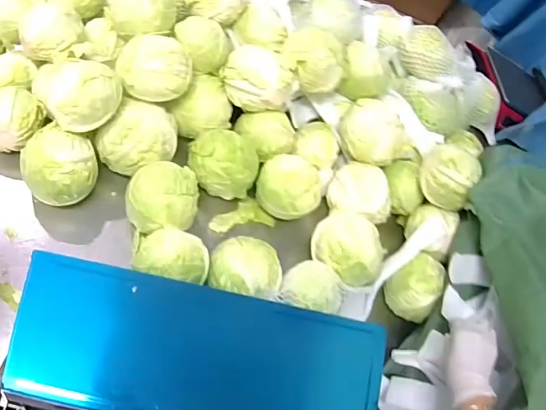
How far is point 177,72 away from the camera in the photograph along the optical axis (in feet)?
2.18

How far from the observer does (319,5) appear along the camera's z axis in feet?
2.84

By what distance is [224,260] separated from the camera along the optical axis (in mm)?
648

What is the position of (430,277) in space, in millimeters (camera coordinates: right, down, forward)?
(281, 112, 750)

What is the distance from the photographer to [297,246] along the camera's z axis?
0.85 metres

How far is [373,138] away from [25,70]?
625mm

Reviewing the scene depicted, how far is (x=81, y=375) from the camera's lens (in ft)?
1.47

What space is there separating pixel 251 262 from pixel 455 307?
1.161 feet

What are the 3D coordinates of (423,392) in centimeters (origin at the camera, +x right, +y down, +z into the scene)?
(25.7, 27.6, 64.9)

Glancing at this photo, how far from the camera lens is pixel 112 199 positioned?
2.371 feet

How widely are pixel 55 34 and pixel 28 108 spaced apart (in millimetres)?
132

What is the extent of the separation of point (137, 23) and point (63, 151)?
0.24 metres

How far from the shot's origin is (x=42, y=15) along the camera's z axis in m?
0.60

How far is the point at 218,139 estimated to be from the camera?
72.9 cm

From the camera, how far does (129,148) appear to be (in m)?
0.67

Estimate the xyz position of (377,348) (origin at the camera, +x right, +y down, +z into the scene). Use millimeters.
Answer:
(149, 183, 580)

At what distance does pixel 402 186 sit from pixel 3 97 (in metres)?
0.73

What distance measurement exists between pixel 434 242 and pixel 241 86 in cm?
43.4
